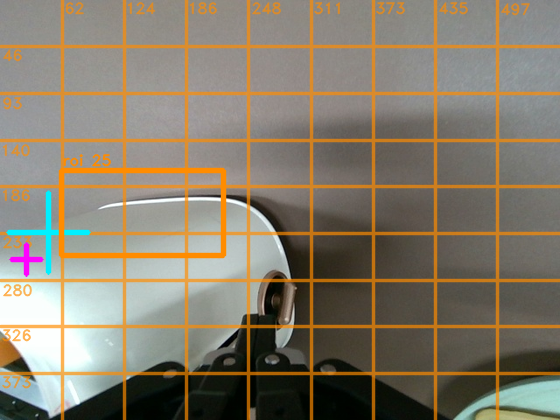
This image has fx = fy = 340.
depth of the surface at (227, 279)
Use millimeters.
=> Roughly 197mm from the viewpoint.
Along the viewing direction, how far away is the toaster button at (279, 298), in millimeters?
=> Looks like 228mm.
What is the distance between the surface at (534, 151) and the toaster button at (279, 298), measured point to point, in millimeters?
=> Roughly 173mm in a straight line.
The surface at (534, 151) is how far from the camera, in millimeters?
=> The surface at (534, 151) sits about 179mm away.
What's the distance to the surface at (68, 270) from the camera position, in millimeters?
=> 153mm, roughly.
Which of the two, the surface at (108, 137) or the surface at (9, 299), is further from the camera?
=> The farther one is the surface at (108, 137).
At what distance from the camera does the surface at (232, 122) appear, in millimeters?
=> Somewhere near 258mm.
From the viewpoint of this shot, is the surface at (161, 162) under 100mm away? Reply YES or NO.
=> NO
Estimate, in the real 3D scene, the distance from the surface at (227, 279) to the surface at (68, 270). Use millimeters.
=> They're about 80mm apart.
